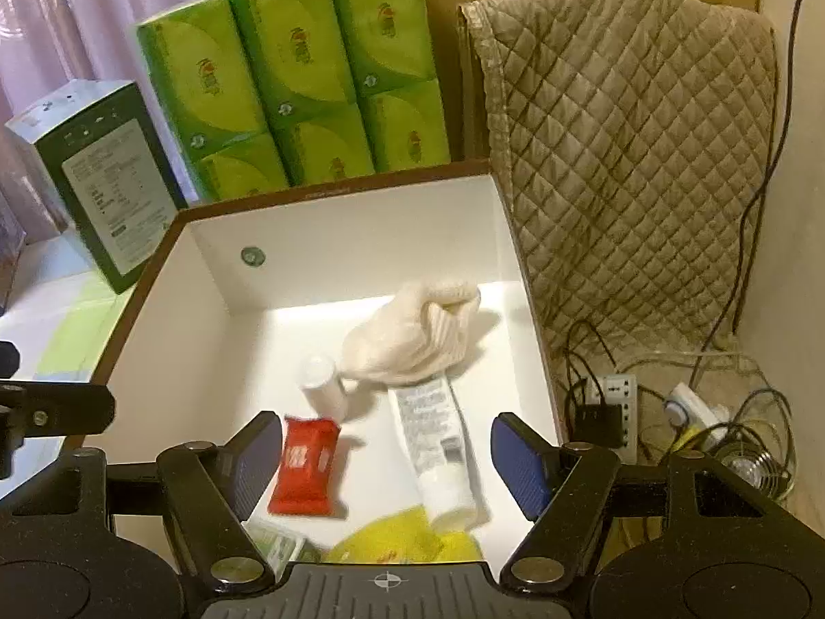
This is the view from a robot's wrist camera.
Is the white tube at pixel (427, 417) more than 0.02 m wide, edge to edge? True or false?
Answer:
True
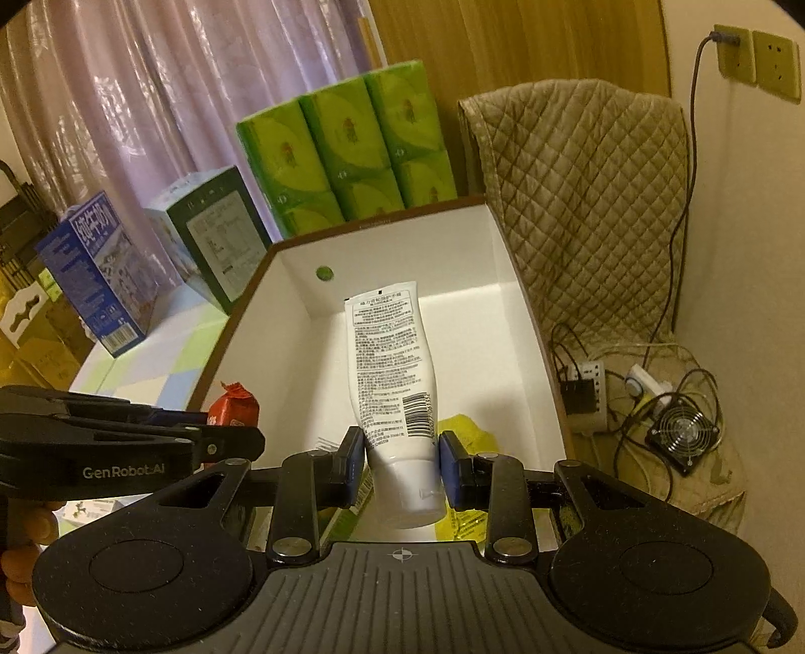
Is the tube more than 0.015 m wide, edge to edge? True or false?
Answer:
True
